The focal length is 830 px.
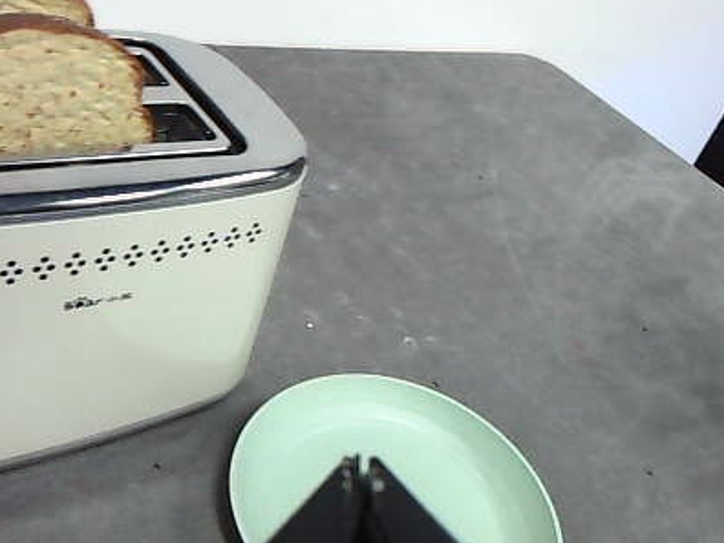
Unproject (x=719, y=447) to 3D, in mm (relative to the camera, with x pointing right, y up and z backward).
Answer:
(275, -135, -635)

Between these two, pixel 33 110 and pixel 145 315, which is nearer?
pixel 33 110

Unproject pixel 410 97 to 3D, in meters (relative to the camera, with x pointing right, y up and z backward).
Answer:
(0.057, 0.206, -0.998)

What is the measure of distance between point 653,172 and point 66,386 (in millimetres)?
819

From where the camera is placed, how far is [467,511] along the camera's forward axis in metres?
0.503

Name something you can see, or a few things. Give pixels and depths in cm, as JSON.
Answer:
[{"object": "toaster", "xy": [2, 319], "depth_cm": 36.0}, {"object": "plate", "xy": [448, 470], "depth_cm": 52.3}]

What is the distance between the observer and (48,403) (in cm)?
41.0

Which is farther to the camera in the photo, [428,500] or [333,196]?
[333,196]

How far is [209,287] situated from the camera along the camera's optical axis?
1.392 ft

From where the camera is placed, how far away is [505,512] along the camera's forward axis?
20.21 inches

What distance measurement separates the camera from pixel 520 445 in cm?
57.1

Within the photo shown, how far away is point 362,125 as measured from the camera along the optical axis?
901 millimetres

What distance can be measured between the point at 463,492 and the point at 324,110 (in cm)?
50.9

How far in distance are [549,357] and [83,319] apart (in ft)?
1.305

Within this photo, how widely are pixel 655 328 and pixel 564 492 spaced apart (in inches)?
10.02

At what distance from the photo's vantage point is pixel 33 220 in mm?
340

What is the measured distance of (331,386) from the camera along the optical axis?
1.766 ft
